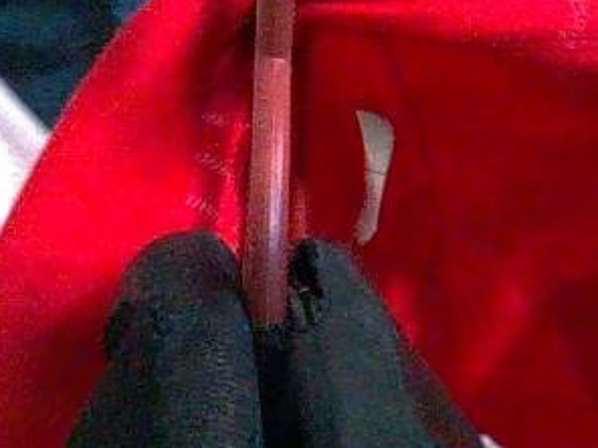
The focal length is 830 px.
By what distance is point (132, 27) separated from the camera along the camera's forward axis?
117 mm

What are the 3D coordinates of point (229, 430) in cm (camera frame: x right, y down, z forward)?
(-0.5, 1.6, 6.4)

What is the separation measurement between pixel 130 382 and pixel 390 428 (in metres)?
0.02

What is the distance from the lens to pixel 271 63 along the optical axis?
9.4cm

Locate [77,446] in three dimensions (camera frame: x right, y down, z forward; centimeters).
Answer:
(-1.8, 1.8, 6.6)

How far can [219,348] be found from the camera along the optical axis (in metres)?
0.07

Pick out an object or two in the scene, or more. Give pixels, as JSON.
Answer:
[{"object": "hanger", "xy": [277, 5]}]

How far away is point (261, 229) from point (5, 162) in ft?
1.10

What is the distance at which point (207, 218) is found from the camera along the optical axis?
0.12m

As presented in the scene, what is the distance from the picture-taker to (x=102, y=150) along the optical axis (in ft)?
0.37

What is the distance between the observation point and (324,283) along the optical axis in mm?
80

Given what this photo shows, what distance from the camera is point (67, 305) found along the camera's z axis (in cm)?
10.7

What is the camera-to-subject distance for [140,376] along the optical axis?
0.07 meters

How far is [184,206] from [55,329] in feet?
0.09
